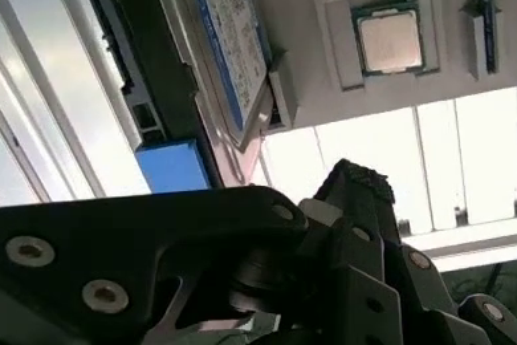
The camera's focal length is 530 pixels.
[request] Is the processor chip small enough across to fit a 6cm opening?
[reply] Yes.
